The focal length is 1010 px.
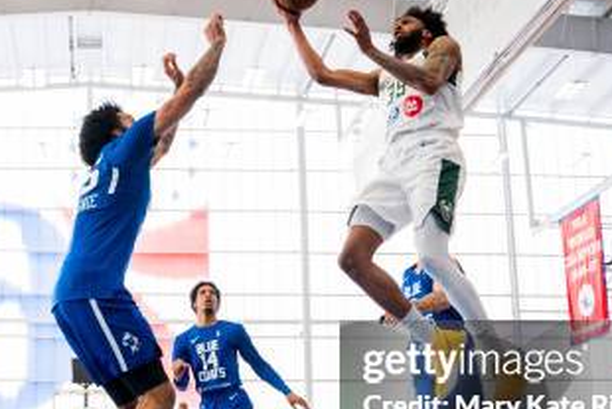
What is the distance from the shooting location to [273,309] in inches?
1243

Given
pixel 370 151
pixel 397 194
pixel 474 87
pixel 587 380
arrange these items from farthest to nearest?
pixel 587 380 > pixel 370 151 > pixel 474 87 > pixel 397 194

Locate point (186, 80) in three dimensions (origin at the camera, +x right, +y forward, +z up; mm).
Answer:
(-590, 4963, 613)

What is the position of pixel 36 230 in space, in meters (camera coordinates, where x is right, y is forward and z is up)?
(-8.43, 31.00, -0.80)

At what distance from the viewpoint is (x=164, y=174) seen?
1256 inches

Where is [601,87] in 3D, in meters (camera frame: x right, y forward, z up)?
(8.24, 29.08, 3.25)

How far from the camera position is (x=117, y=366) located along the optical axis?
15.0 feet

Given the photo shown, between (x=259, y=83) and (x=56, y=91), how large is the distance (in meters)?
6.78

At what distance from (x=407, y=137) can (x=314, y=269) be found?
26.8m

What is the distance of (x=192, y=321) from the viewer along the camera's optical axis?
3066 cm

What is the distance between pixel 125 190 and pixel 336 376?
27.1m

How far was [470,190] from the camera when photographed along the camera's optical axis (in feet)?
108

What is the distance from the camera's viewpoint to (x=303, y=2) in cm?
533

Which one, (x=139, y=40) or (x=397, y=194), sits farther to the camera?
(x=139, y=40)

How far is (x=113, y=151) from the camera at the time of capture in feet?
15.9

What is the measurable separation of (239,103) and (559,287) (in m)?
11.8

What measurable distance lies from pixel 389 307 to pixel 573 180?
29.2 metres

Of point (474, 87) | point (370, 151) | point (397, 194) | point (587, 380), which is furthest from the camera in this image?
point (587, 380)

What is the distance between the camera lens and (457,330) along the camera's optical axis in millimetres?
6208

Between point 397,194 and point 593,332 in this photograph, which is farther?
point 593,332

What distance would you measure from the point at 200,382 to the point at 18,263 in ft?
78.9

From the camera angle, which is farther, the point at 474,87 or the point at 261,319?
the point at 261,319

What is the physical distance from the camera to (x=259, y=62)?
28.5 m
